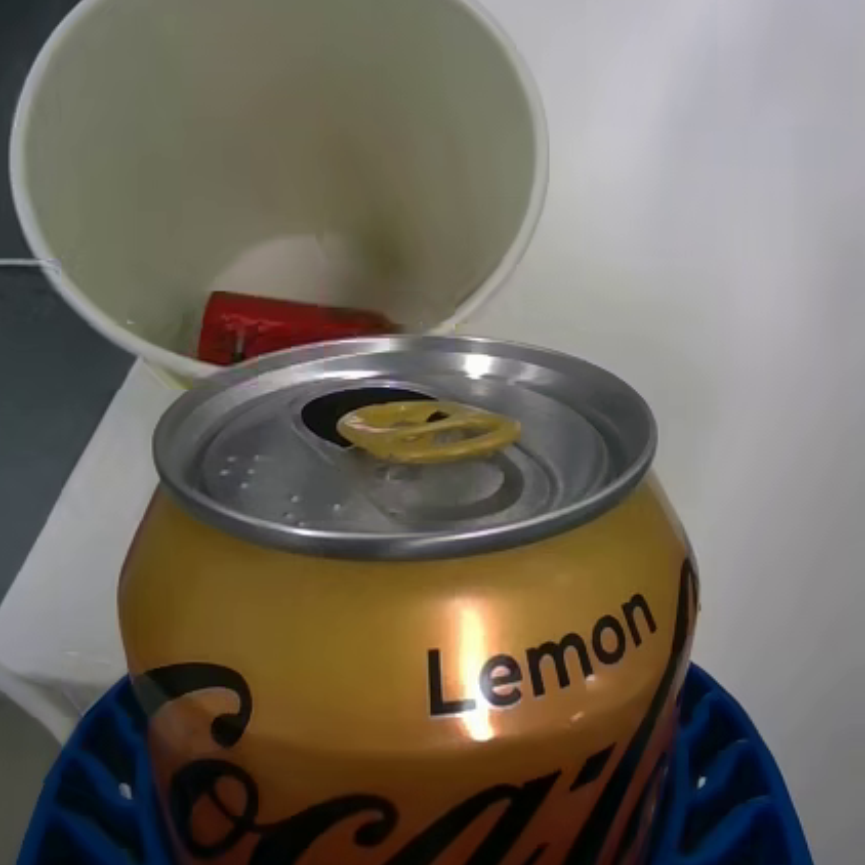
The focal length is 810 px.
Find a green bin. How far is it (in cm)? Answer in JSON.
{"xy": [474, 64], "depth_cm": 35.1}
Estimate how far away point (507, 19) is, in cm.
63.5
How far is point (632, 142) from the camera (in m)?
0.607
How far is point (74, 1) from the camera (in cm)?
149.8
